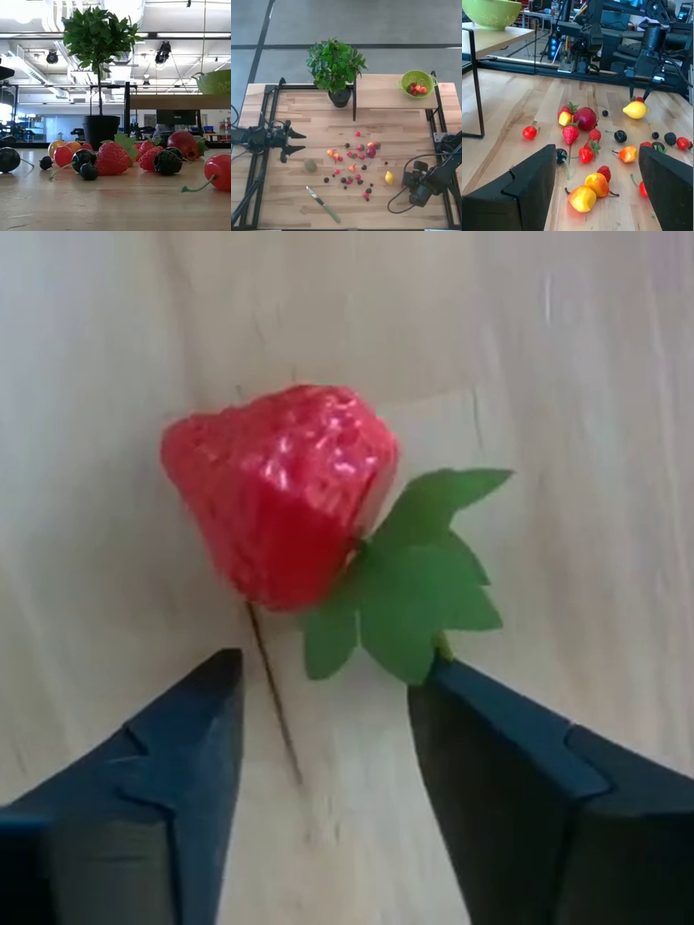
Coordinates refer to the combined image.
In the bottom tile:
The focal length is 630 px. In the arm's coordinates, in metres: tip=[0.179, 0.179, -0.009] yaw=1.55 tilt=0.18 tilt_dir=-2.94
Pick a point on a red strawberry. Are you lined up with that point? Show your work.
Red strawberry: pixel (282, 492)
Spot straight below the gripper: (338, 678)
Gap right in the image ≈ -0.009 m
Gap up in the image ≈ 0.033 m
Image right, in the arm's axes = (cos(yaw), sin(yaw)) = (cos(1.55), sin(1.55)) = (0.021, 1.000)
Image up, in the arm's axes = (-sin(yaw), cos(yaw)) = (-1.000, 0.021)
Move = gap right · image right + gap up · image up = -0.009 · (0.021, 1.000) + 0.033 · (-1.000, 0.021) = (-0.033, -0.008) m
New position = tip + move = (0.179, 0.179) + (-0.033, -0.008) = (0.146, 0.171) m
Length of the move = √((-0.033)² + (-0.008)²) = 0.034 m
Lined up (within 0.02 m)? 0.034 ≥ 0.02, so no
